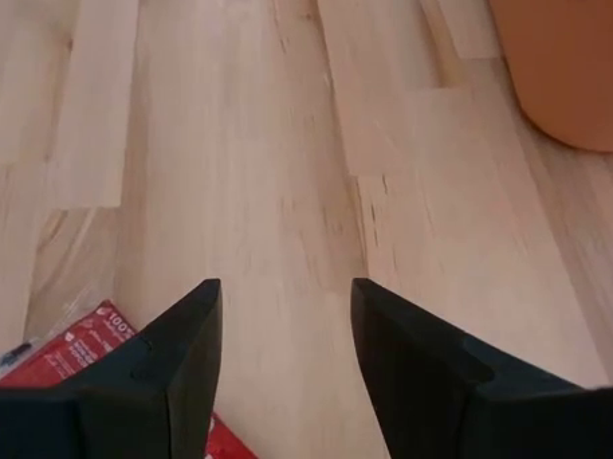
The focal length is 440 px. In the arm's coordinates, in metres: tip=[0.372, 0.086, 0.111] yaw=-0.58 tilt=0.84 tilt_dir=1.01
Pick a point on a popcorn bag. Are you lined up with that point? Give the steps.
Popcorn bag: pixel (40, 369)
Where the gripper would land if it went straight down: (278, 370)
Error right in the image ≈ -0.110 m
Error up in the image ≈ -0.003 m
Image right, in the arm's axes = (cos(yaw), sin(yaw)) = (cos(-0.58), sin(-0.58)) = (0.836, -0.548)
Image up, in the arm's axes = (-sin(yaw), cos(yaw)) = (0.548, 0.836)
Move = error right · image right + error up · image up = -0.110 · (0.836, -0.548) + (-0.003) · (0.548, 0.836) = (-0.094, 0.058) m
New position = tip + move = (0.372, 0.086) + (-0.094, 0.058) = (0.278, 0.144) m
Length of the move = √((-0.094)² + 0.058²) = 0.110 m
Lined up (within 0.02 m)? 0.110 ≥ 0.02, so no
